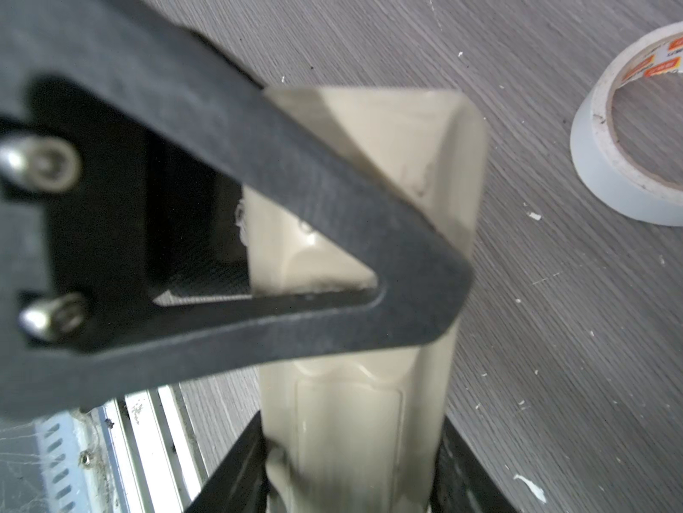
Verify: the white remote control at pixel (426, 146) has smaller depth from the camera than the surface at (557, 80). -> Yes
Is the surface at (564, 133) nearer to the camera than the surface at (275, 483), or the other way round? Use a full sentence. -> Comparing how far the surface at (275, 483) and the surface at (564, 133) are from the camera, the nearer is the surface at (275, 483).
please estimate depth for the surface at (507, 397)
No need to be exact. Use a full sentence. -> The estimated depth of the surface at (507, 397) from the camera is 15 centimeters.
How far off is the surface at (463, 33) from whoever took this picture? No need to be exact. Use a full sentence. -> By my estimate, the surface at (463, 33) is 20 centimeters from the camera.
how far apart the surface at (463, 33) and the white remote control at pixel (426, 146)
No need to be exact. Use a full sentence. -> The real-world distance between the surface at (463, 33) and the white remote control at pixel (426, 146) is approximately 21 centimeters.
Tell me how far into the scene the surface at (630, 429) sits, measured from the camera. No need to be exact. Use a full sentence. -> The depth at the surface at (630, 429) is 14 centimeters.
